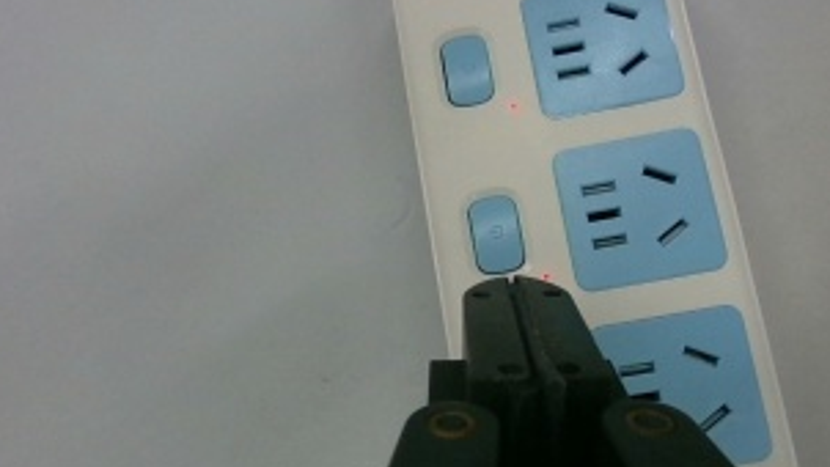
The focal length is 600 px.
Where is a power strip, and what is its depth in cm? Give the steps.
Location: (575, 174)
Opposite edges: (437, 266), (733, 202)
Size in pixels = √((733 − 437)² + (266 − 202)²) = 303 px
Actual size ≈ 7.0 cm
Distance from the camera = focal length × actual size / size in pixels = 600 × 7.0 / 303 = 13.9 cm
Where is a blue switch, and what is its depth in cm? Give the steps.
Location: (496, 223)
Opposite edges: (490, 196), (502, 269)
Size in pixels = √((502 − 490)² + (269 − 196)²) = 74 px
Actual size ≈ 1.8 cm
Distance from the camera = focal length × actual size / size in pixels = 600 × 1.8 / 74 = 14.6 cm
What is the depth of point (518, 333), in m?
0.09
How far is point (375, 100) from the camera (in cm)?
17.9
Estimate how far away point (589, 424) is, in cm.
7.8
